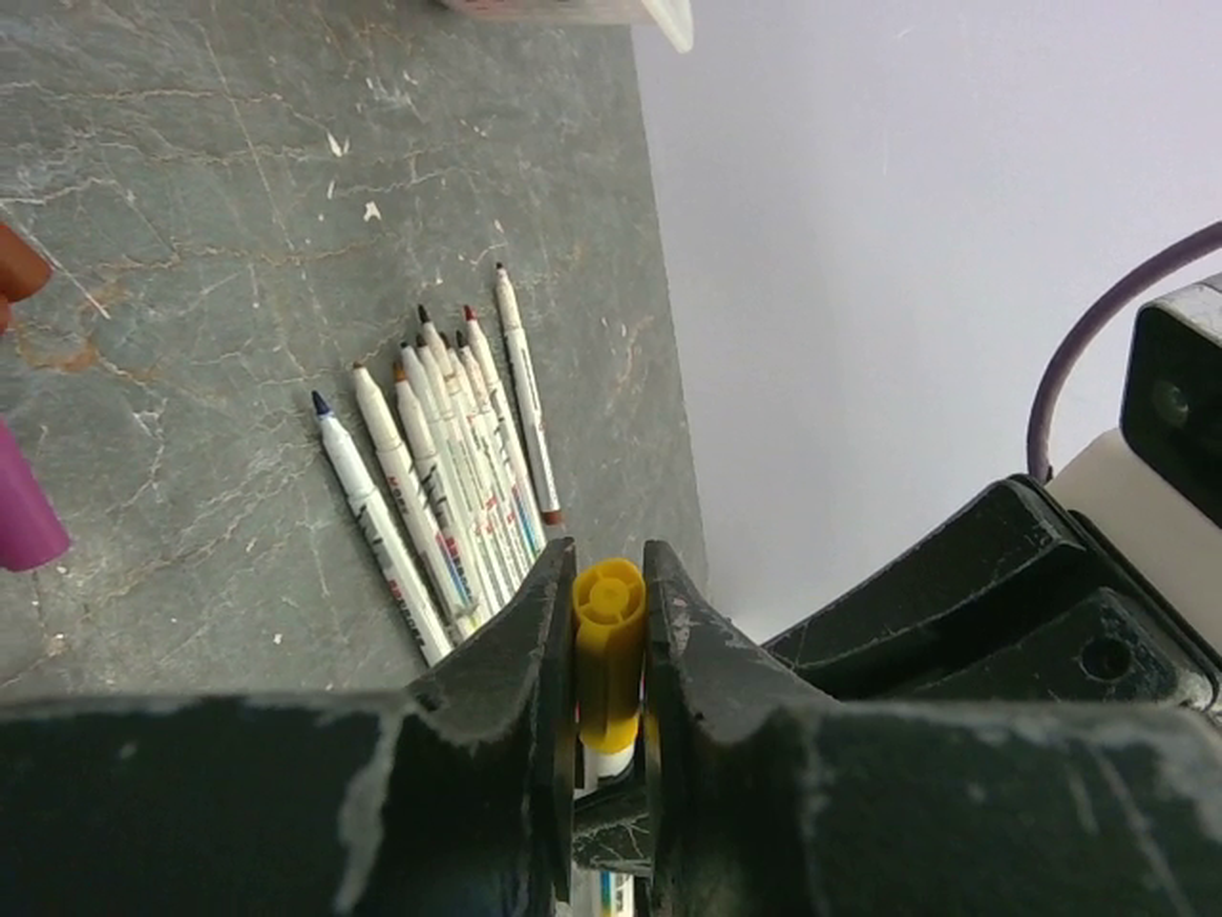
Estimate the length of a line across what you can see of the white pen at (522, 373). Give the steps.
Real size: about 13.1 cm
Opposite edges: (501, 264), (553, 524)
Size in pixels = sqrt((553 - 501)^2 + (524 - 264)^2) = 265 px
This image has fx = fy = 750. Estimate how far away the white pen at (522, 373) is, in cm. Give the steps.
Depth = focal length * real size / size in pixels = 750 * 13.1 / 265 = 37.1 cm
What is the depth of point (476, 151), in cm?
35.9
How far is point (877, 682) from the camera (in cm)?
15.3
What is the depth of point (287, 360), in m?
0.219
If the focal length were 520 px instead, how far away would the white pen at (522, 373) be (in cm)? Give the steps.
Depth = focal length * real size / size in pixels = 520 * 13.1 / 265 = 25.7 cm
